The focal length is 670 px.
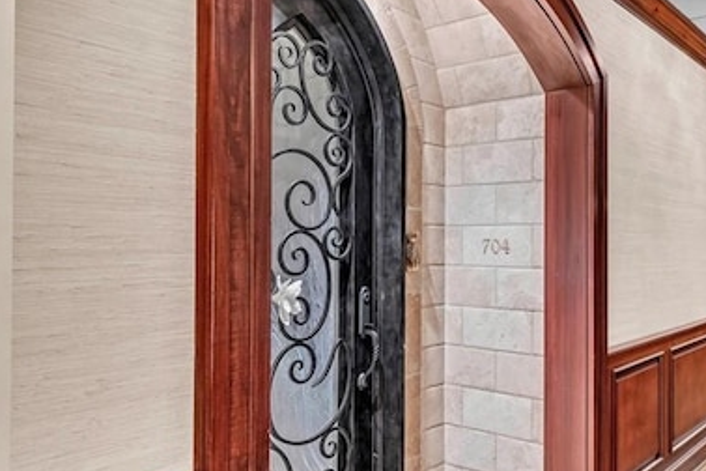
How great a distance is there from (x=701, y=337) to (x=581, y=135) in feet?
6.44

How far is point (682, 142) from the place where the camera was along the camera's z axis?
3.83 meters

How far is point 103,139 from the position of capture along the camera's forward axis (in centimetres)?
129

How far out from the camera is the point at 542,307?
296cm

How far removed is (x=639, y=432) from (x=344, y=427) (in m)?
1.49

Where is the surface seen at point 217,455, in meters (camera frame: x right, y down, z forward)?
(-0.27, 0.45, 1.40)

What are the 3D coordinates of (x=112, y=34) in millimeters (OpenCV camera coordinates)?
(-443, -376, 1303)

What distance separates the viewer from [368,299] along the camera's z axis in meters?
3.07

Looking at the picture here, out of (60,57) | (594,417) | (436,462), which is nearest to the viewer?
(60,57)

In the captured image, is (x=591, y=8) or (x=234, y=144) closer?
(x=234, y=144)

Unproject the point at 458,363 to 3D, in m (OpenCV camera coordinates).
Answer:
(0.53, 0.63, 3.27)

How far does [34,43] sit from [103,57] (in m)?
0.12

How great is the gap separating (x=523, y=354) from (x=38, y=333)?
2282 mm

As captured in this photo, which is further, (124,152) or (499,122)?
(499,122)

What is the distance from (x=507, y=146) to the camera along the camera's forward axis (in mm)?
3101

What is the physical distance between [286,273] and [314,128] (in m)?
0.64

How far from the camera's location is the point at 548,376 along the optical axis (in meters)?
2.91

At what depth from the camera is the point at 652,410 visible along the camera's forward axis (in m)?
3.37

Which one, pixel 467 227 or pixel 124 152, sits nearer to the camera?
pixel 124 152

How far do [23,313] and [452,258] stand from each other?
7.74ft

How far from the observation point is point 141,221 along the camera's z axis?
4.39ft

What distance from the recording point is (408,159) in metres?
3.08

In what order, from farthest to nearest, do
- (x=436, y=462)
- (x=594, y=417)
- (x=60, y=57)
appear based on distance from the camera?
(x=436, y=462) > (x=594, y=417) > (x=60, y=57)
